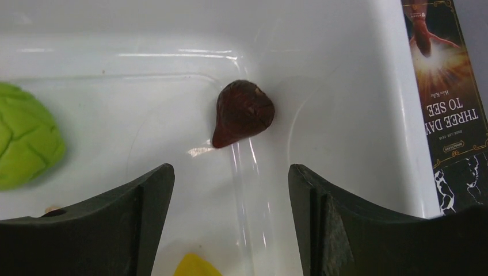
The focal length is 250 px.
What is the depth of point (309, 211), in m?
0.10
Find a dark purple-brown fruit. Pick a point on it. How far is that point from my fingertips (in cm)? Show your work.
Where the fingertips would meet: pixel (230, 169), depth ≈ 14.9 cm
Dark purple-brown fruit: pixel (244, 104), depth ≈ 19.8 cm
Ahead = object depth − fingertip depth = 19.8 − 14.9 = 4.9 cm
Right of the fingertips ≈ 0.9 cm
Down from the fingertips ≈ -4.5 cm
Total distance = √(ahead² + right² + down²) = √(4.9² + 0.9² + (-4.5)²) = 6.7 cm
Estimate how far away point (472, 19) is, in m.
0.32
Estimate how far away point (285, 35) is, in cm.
18.7
